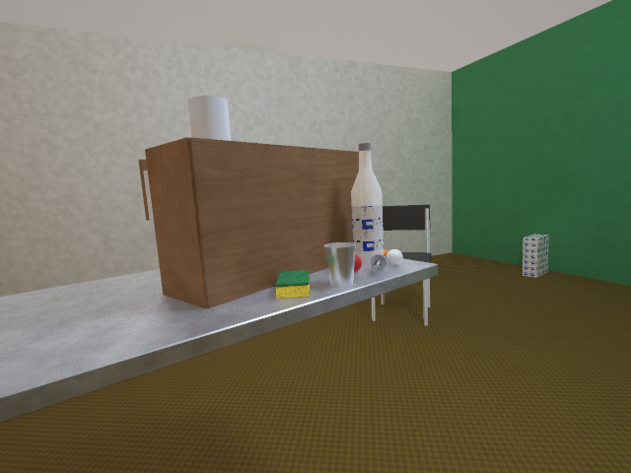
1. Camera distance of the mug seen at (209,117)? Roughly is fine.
64cm
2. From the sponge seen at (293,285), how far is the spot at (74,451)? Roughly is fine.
147cm
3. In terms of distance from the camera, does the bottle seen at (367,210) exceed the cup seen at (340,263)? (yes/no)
yes
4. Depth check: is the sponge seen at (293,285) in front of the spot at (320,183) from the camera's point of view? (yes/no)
yes
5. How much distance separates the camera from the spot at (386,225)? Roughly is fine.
283cm
